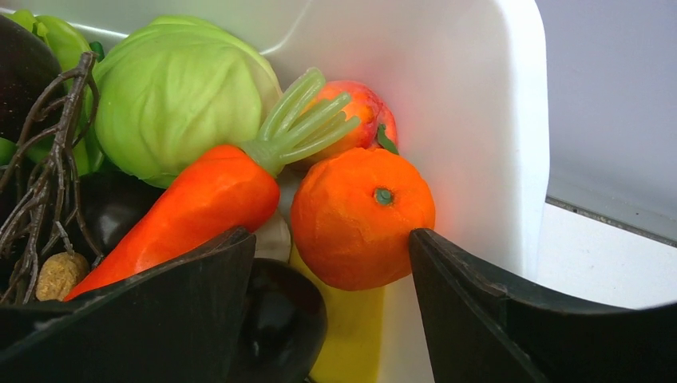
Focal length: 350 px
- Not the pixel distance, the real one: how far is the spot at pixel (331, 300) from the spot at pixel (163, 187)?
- 10.7 centimeters
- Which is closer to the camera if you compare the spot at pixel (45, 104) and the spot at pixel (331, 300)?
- The spot at pixel (45, 104)
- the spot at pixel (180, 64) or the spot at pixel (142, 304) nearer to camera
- The spot at pixel (142, 304)
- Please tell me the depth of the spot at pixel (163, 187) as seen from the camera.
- 17.0 centimeters
